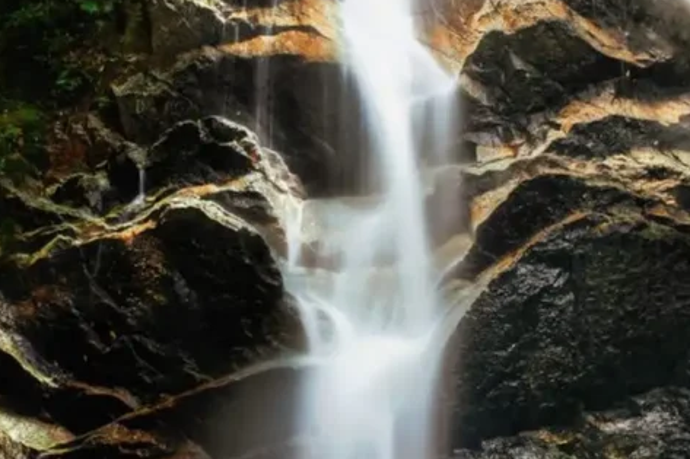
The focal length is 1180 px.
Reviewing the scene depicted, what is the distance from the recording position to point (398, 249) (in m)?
9.12

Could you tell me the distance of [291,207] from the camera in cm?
935

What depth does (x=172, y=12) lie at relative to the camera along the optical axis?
10146 millimetres

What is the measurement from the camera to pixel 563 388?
8111 mm

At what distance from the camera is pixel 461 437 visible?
803 centimetres

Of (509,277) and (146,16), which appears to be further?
(146,16)

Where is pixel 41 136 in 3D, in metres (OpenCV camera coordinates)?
(-2.53, -0.78, 9.84)

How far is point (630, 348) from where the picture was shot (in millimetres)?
8142

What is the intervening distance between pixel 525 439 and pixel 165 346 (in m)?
2.67

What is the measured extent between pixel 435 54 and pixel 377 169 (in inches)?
53.3

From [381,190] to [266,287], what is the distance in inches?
60.3

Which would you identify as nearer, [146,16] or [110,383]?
[110,383]

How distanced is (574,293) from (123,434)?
3.28 m

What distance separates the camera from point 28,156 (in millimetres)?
9724

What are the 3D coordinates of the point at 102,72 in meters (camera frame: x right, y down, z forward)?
(-2.11, -1.37, 10.23)

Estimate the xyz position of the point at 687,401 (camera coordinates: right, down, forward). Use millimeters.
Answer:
(2306, 1154, 8056)

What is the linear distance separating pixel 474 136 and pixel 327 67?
138 centimetres

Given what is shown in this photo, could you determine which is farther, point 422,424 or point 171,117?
point 171,117

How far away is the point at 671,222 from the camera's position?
8.36 meters

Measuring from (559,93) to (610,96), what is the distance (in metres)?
0.42

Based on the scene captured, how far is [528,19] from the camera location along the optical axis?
999 centimetres
